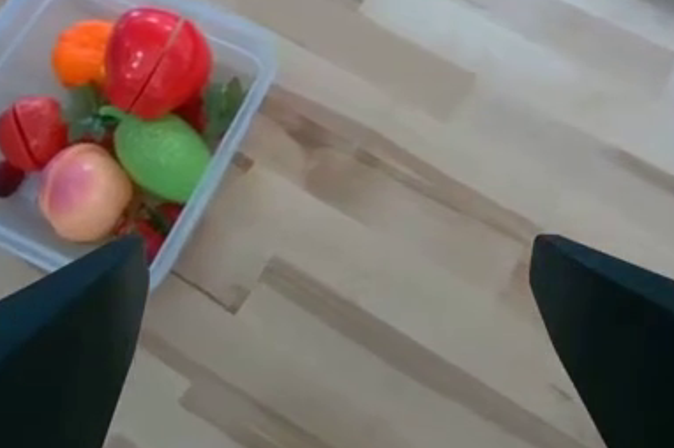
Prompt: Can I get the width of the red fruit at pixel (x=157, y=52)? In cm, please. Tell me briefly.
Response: That'd be about 5.7 centimeters.

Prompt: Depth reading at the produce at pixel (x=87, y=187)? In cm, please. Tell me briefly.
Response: Maybe 32.4 centimeters.

